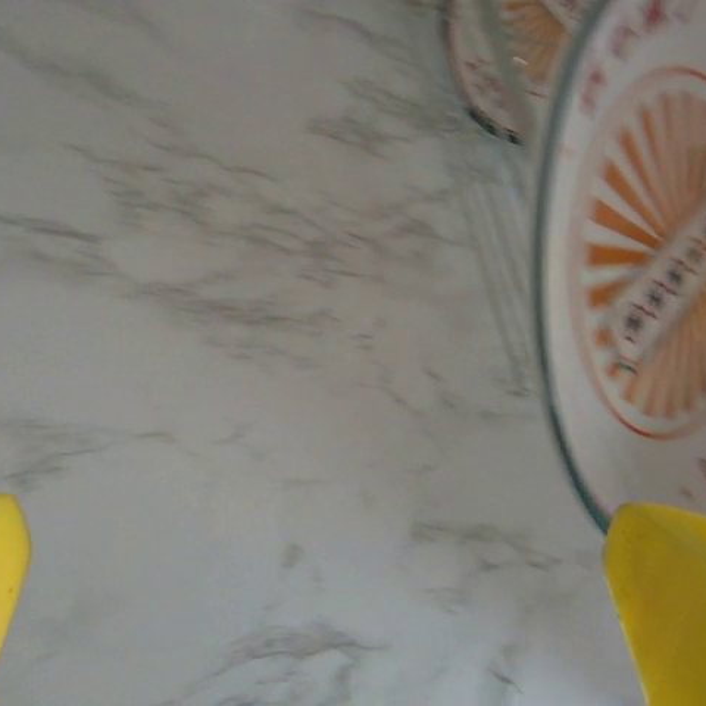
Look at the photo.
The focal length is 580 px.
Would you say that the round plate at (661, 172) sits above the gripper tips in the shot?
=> Yes.
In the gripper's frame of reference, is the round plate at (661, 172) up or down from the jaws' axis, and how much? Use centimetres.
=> Up: 3.1cm.
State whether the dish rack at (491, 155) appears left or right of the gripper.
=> Right.
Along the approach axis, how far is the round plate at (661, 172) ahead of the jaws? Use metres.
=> 0.125m.
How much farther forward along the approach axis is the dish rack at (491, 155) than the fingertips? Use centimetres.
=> 42.0cm.
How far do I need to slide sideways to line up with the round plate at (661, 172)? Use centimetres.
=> Right: 11.2cm.
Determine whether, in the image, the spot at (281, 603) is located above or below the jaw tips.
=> Below.
